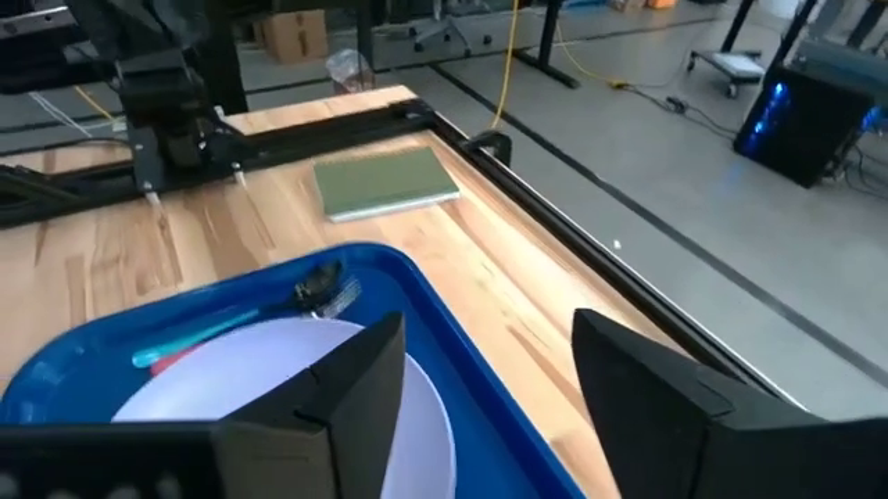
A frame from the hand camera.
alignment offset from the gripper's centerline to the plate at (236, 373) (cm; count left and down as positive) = [+19.2, +17.5]
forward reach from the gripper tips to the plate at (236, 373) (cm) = 21.9
